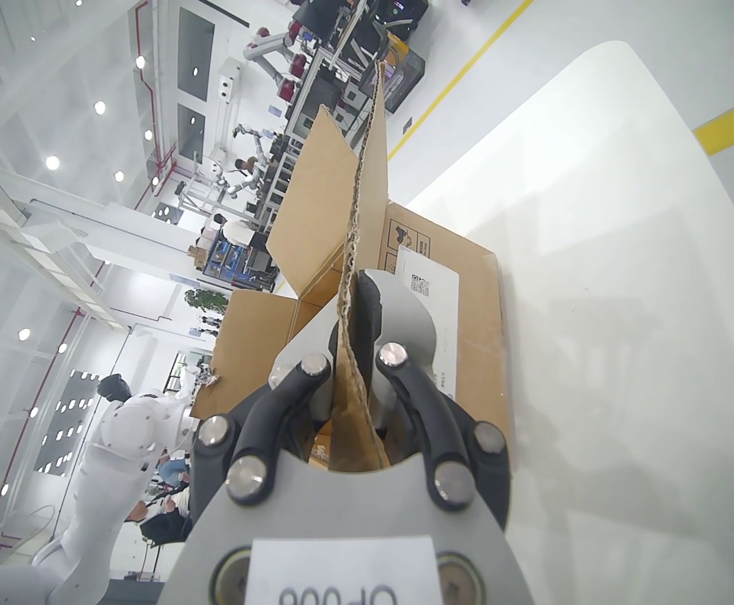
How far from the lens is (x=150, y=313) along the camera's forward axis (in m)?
5.13

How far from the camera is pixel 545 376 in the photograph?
246mm

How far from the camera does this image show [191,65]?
4362 mm

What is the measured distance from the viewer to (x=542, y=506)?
0.692 ft

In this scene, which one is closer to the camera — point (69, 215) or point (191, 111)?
point (69, 215)

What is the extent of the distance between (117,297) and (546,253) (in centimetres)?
647.0

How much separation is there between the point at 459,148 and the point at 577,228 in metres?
1.64

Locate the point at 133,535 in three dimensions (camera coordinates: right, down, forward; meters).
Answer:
(-3.057, 3.376, 3.627)

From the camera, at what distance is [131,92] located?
12.682 ft

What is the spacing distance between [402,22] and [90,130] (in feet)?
13.81

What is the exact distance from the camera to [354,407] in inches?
3.57

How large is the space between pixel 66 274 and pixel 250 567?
5057mm

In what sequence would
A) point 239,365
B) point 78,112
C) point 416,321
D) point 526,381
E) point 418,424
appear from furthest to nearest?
point 78,112
point 239,365
point 526,381
point 416,321
point 418,424

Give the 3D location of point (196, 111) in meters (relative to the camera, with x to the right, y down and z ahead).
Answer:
(-2.891, -3.486, 5.006)

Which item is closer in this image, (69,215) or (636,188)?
(636,188)

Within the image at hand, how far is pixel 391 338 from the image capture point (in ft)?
0.32

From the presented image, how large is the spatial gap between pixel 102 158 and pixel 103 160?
61 mm

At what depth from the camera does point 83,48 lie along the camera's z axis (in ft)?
8.87

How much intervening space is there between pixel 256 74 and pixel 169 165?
8.912 feet

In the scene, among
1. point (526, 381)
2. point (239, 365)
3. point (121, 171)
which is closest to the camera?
point (526, 381)

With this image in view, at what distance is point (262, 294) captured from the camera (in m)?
0.51

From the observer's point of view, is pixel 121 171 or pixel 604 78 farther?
pixel 121 171

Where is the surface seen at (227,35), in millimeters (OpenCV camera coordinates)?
(-1883, -4011, 3952)
